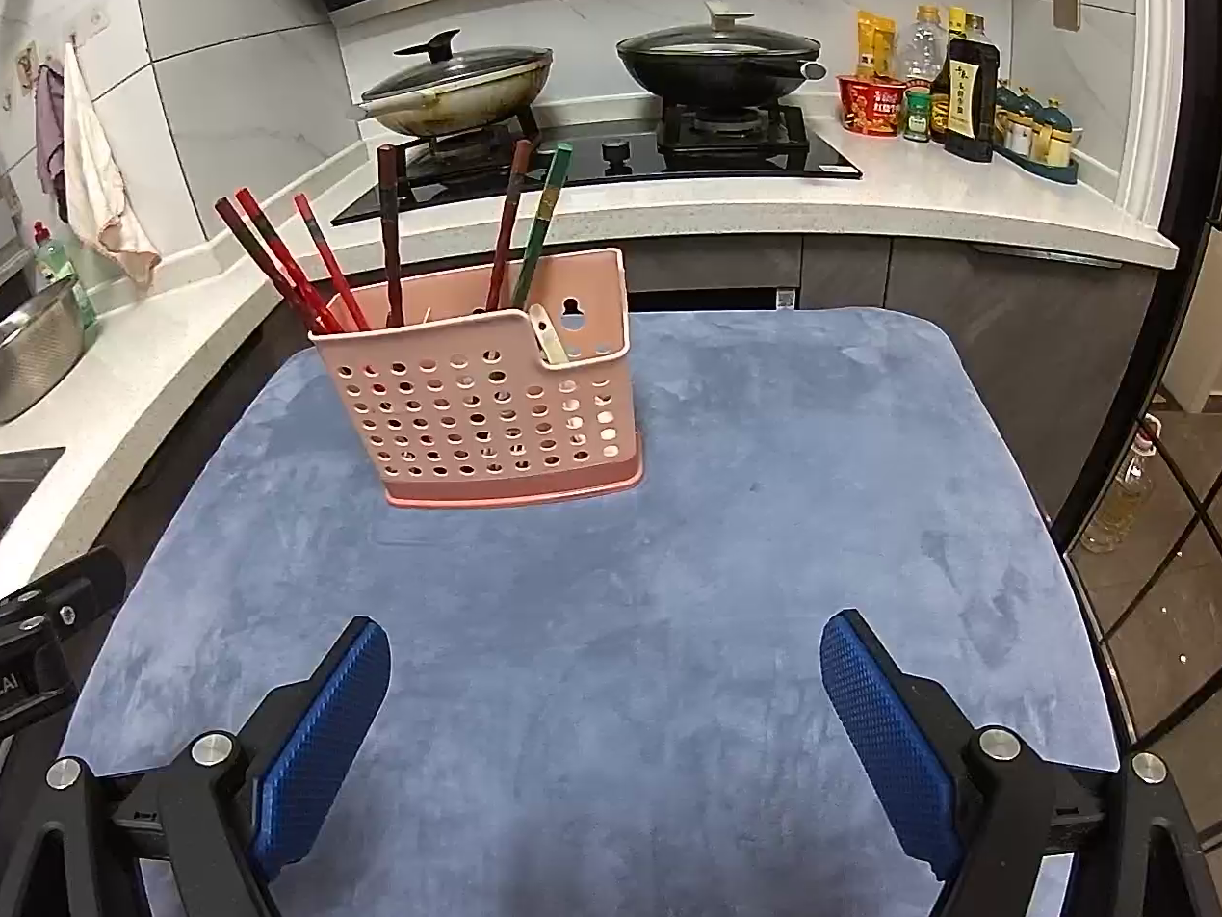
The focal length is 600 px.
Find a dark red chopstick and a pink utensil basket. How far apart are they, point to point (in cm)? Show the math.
Dark red chopstick: pixel (505, 236), depth: about 33.2 cm
Pink utensil basket: pixel (461, 414), depth: about 34.8 cm
Difference across the image: about 10.8 cm
Depth difference = 34.8 - 33.2 = 1.6 cm
Total distance = sqrt(difference across the image^2 + depth difference^2) = sqrt(10.8^2 + 1.6^2) = 10.9 cm
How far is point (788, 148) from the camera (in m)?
0.76
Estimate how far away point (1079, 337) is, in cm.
69.9
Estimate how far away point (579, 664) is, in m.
0.31
